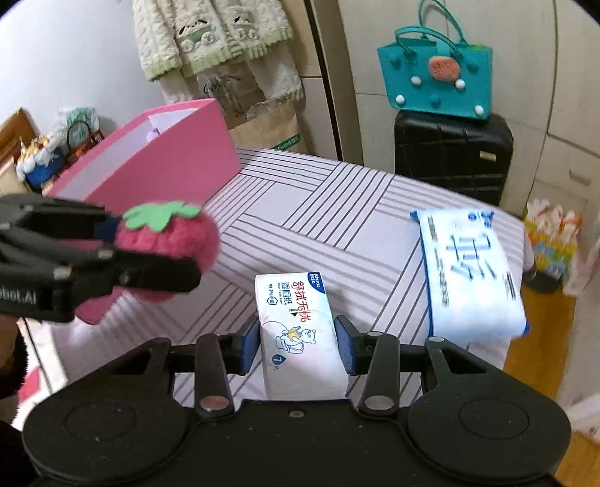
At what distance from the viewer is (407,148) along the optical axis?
680 millimetres

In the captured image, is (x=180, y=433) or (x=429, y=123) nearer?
(x=180, y=433)

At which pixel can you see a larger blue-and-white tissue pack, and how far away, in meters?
[468, 273], 0.162 meters

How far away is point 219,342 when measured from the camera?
101mm

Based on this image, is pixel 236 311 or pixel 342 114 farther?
pixel 342 114

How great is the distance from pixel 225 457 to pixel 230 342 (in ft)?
0.211

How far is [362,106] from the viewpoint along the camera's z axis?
0.864m

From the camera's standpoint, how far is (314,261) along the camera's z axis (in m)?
0.229

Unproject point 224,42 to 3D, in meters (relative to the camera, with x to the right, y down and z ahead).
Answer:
(-0.236, -0.709, 0.692)

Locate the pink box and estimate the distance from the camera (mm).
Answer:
(157,165), 251 mm

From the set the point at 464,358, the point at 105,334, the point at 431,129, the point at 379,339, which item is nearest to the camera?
the point at 464,358

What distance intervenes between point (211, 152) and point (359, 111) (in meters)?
0.790

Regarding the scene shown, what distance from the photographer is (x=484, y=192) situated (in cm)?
62.8

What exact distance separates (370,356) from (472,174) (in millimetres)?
723

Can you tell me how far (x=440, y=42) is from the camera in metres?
0.453

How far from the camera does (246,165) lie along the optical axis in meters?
0.360

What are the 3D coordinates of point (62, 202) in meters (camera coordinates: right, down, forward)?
(-0.149, -0.036, 0.129)

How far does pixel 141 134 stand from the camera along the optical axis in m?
0.384

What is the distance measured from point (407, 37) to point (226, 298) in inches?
33.70
